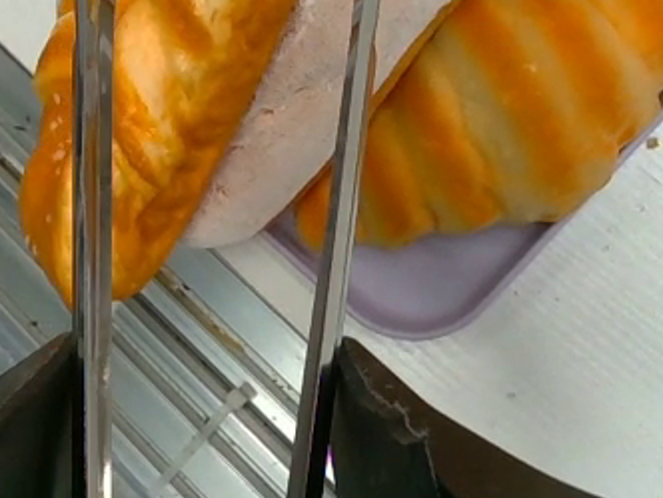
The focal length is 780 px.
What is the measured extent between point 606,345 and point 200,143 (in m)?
0.16

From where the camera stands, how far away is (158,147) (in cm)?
21.6

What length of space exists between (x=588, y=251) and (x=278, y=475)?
0.16 metres

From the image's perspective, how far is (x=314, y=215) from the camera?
0.29 m

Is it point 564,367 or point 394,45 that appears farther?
point 564,367

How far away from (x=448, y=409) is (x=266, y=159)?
0.412ft

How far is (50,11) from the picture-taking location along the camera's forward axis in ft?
1.13

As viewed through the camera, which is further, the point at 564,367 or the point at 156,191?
the point at 564,367

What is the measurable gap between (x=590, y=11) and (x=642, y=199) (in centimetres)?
7.2

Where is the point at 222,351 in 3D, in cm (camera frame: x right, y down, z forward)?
(-4.8, 4.4, 33.9)

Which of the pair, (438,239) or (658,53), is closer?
(658,53)

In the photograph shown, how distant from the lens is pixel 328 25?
9.19 inches

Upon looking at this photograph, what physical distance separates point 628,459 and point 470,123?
0.14 metres

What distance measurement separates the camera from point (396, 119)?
0.26 meters

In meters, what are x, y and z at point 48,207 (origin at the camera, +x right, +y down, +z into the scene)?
(-0.091, -0.014, 0.244)

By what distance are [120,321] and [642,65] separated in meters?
0.23

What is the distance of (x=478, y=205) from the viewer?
261 millimetres

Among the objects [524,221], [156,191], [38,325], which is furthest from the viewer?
[38,325]

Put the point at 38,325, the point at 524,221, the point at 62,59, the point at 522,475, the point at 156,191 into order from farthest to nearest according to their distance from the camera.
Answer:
the point at 38,325, the point at 524,221, the point at 62,59, the point at 156,191, the point at 522,475

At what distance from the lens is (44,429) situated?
11.1 centimetres

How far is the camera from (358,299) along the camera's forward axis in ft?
1.02

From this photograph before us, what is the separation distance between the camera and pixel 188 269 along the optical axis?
33.9cm

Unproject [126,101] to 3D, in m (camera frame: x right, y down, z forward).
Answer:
(-0.057, -0.041, 0.213)
